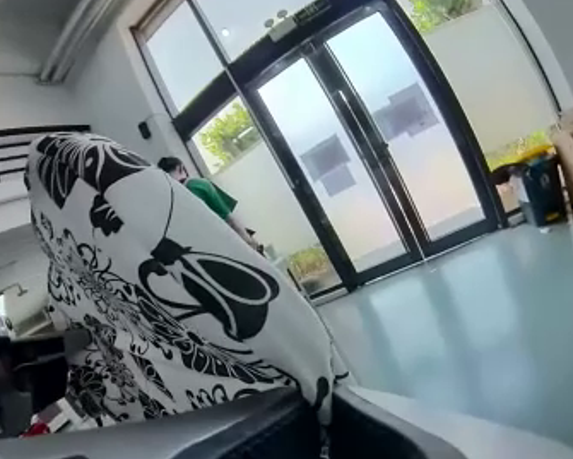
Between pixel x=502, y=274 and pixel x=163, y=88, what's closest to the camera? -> pixel x=502, y=274
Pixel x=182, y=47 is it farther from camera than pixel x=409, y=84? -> yep
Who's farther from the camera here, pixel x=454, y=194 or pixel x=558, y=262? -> pixel x=454, y=194
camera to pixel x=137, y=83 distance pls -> 8.5 ft
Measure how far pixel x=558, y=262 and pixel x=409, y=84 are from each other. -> 5.7 ft
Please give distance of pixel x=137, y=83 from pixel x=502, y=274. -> 12.5 ft
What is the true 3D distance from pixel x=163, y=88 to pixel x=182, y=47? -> 1.7 ft
